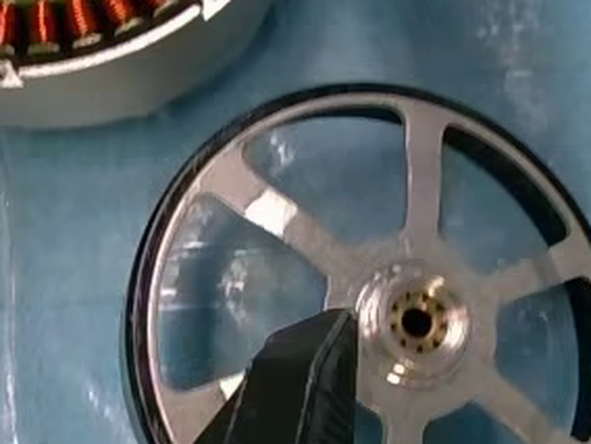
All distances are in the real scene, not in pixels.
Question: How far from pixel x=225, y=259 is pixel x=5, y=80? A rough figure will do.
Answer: I get 5 cm.

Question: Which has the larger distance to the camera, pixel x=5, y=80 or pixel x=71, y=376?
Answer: Pixel x=71, y=376 is the farther one.

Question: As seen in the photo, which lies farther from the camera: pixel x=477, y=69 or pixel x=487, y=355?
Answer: I think pixel x=477, y=69.

